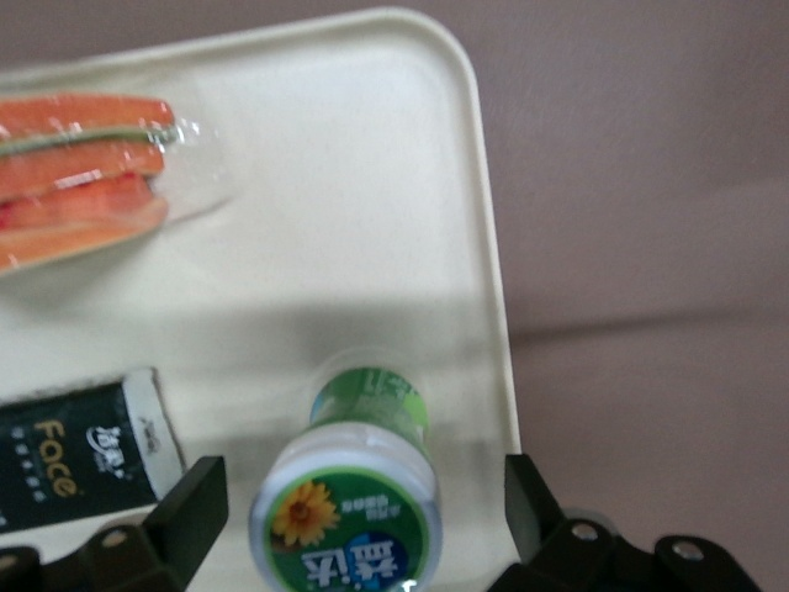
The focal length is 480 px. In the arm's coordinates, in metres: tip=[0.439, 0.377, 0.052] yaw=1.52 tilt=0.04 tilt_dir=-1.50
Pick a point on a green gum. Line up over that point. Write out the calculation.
Green gum: pixel (351, 495)
Where the gripper would land: (370, 459)
Error right in the image ≈ -0.002 m
Error up in the image ≈ 0.003 m
Image right, in the arm's axes = (cos(yaw), sin(yaw)) = (cos(1.52), sin(1.52)) = (0.051, 0.999)
Image up, in the arm's axes = (-sin(yaw), cos(yaw)) = (-0.999, 0.051)
Move = error right * image right + error up * image up = -0.002 * (0.051, 0.999) + 0.003 * (-0.999, 0.051) = (-0.003, -0.002) m
Goal = tip + move = (0.439, 0.377) + (-0.003, -0.002) = (0.436, 0.375) m
Distance to move = sqrt((-0.003)^2 + (-0.002)^2) = 0.004 m
Lined up already (within 0.02 m)? 0.004 < 0.02, so yes
